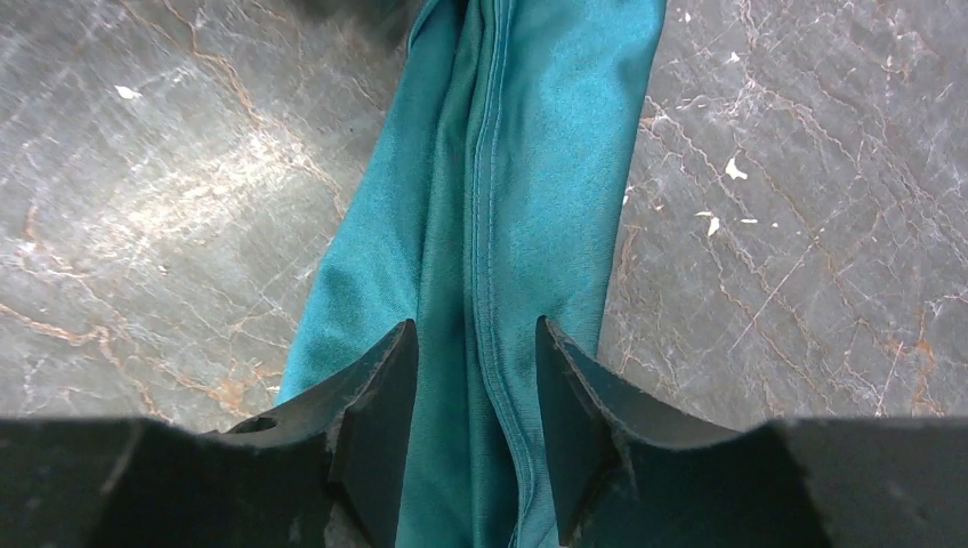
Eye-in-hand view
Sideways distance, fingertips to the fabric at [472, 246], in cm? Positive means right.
-0.2

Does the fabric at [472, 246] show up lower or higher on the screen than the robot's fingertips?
higher

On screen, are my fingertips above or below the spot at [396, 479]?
above

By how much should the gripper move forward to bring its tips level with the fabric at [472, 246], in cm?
3.8

